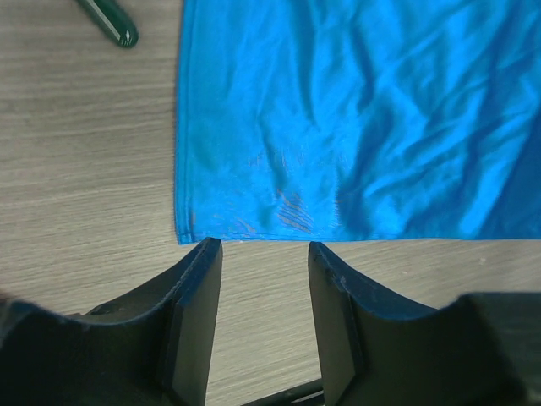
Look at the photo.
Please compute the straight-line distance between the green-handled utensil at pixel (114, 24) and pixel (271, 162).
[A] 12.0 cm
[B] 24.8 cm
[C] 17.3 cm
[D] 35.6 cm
A
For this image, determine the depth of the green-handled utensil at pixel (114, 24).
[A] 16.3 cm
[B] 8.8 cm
A
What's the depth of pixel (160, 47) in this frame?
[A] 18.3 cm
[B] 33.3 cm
A
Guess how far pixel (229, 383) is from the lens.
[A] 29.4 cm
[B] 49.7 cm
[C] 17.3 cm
A
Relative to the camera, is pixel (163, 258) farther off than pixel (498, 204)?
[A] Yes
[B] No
B
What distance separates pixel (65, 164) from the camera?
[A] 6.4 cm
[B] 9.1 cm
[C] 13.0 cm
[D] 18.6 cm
D
